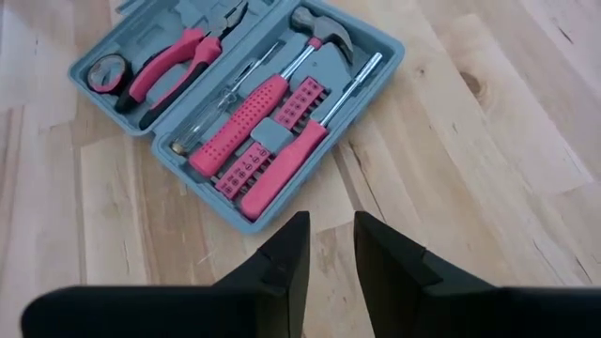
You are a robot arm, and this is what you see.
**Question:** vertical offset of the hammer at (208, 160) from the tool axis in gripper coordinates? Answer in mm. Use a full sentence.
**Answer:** The up/down offset of the hammer at (208, 160) from the tool axis, in the tool frame, is 21 mm down.

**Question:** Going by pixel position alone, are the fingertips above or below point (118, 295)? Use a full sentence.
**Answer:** The fingertips appear above point (118, 295) in the image.

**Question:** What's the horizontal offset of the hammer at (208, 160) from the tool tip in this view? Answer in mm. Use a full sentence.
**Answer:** Compared with the fingertips, the hammer at (208, 160) sits off to the side by 86 mm to the left.

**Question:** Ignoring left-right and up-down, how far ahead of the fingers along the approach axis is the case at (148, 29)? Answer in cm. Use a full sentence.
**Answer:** Along the tool axis, the case at (148, 29) sits beyond the tool tip by 25.3 cm.

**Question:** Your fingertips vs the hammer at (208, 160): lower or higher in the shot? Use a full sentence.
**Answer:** In the shot, the fingertips appear lower than the hammer at (208, 160).

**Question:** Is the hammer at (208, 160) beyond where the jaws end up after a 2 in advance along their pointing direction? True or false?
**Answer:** true

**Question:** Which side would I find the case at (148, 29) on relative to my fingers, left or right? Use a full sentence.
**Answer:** In this image, the case at (148, 29) sits on the gripper's left.

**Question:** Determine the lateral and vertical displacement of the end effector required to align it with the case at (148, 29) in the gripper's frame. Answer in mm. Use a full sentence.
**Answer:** The alignment correction needed for the case at (148, 29) in the tool frame is 173 mm to the left and 83 mm up.

